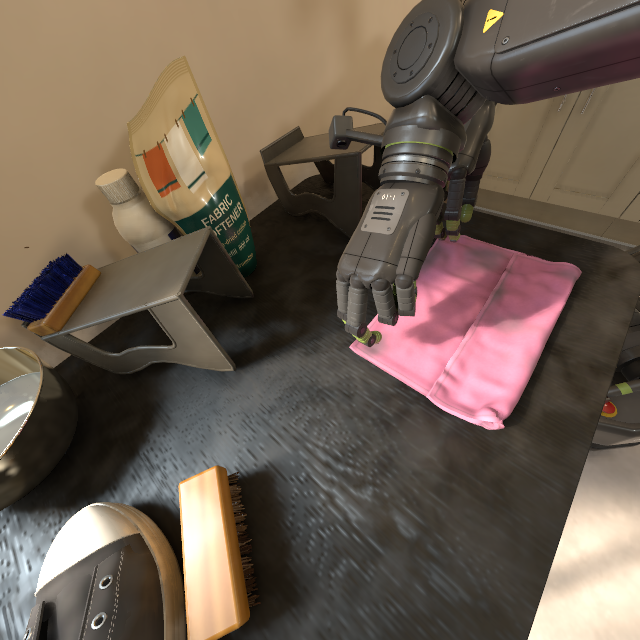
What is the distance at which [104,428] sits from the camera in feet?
1.145

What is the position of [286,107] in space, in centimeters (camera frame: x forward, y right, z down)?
(56.9, -6.9, -43.9)

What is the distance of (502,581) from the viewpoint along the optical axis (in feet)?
0.711

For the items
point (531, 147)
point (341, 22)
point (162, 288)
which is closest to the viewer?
point (162, 288)

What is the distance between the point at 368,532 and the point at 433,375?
0.169m

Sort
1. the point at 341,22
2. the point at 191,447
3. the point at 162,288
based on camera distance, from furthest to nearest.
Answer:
the point at 341,22 → the point at 191,447 → the point at 162,288

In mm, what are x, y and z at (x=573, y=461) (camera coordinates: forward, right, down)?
(254, 233, 130)

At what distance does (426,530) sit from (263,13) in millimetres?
754

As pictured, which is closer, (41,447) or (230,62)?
(41,447)

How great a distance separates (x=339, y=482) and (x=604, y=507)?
978 millimetres

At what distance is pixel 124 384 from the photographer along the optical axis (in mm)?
383

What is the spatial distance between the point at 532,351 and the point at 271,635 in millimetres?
358

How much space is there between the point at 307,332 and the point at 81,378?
338 mm

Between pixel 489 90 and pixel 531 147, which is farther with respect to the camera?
pixel 531 147

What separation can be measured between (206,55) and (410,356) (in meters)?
0.545

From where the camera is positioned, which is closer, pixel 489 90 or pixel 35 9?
pixel 489 90

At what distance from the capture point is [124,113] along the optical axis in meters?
0.386

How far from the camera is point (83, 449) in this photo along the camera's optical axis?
0.337m

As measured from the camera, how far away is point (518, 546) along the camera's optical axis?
0.227 metres

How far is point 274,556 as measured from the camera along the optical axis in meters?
0.248

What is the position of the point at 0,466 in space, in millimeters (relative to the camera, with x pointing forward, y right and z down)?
(251, -291, 133)

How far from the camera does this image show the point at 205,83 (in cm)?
44.2

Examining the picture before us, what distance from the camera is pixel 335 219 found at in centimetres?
48.2
